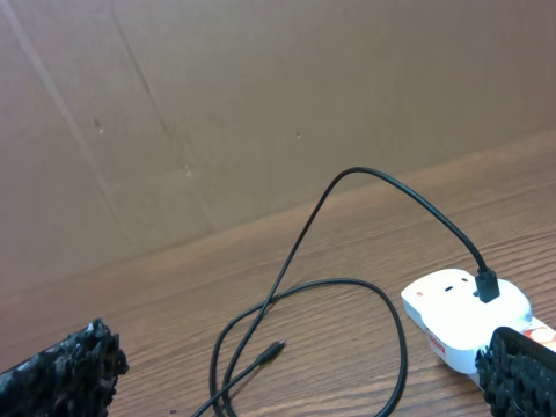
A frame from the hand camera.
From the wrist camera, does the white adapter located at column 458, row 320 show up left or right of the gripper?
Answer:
right
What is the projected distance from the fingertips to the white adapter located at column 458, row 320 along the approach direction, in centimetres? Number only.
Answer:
13.4
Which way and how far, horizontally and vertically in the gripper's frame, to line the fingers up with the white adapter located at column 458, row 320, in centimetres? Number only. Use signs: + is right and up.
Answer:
10.5, -10.9
